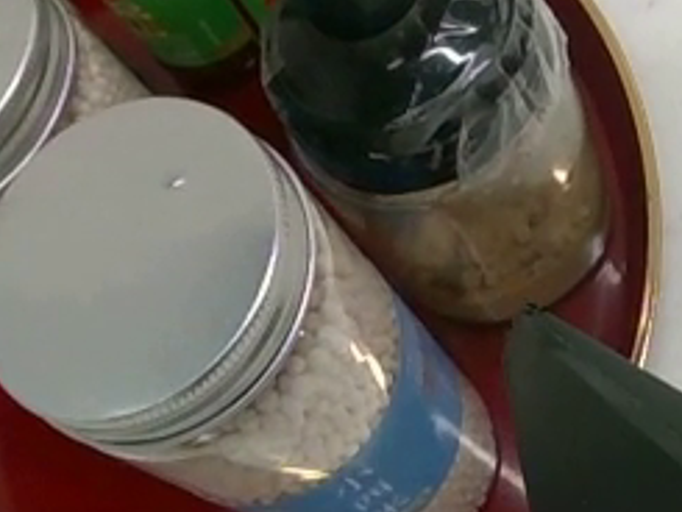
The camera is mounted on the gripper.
**Question:** Give your best guess for how wide the silver-lidded jar @ x=171, y=304 is. [inches]
**Answer:** 2.1 in

**Question:** what depth is the silver-lidded jar @ x=171, y=304 at
[inches]
**Answer:** 6.6 in

